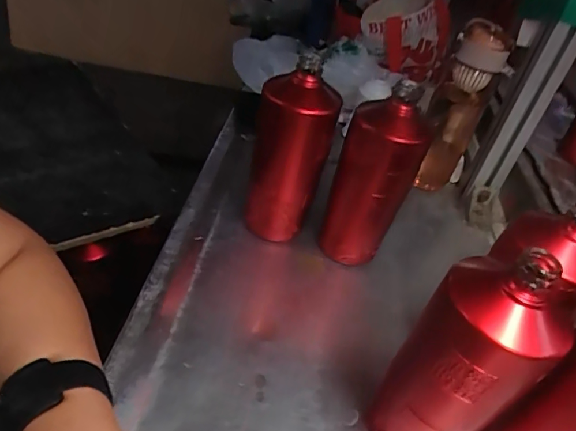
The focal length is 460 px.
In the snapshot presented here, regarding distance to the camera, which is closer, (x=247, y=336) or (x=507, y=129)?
(x=247, y=336)

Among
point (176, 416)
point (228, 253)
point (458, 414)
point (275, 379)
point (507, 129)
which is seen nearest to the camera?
point (458, 414)

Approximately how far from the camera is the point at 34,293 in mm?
312

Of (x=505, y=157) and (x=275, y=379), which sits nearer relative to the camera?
(x=275, y=379)

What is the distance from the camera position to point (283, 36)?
3.464 ft

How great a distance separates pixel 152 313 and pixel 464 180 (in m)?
0.539

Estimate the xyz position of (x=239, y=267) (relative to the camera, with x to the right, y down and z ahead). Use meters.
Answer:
(-0.056, 0.059, 0.525)

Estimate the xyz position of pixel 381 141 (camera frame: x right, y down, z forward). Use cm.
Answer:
(9.2, -7.3, 45.6)

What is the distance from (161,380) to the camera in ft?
1.302

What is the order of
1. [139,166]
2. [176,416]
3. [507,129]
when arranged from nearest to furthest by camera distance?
[176,416]
[507,129]
[139,166]

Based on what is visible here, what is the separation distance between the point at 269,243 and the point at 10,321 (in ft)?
1.002

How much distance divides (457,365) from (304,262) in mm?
273

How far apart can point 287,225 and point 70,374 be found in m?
0.312

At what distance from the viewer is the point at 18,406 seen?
0.256m

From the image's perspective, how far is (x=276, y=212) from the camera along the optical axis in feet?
1.712

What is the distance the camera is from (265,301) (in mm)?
497

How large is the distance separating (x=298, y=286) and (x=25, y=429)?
0.312m

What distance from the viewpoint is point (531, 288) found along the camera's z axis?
0.906ft

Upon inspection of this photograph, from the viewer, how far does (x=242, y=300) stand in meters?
0.492

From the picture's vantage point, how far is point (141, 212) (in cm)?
74.3

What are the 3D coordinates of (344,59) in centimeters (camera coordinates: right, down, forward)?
(10.7, -29.8, 87.9)

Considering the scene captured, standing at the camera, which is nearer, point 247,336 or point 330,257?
point 247,336

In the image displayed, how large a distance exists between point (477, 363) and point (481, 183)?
18.58 inches
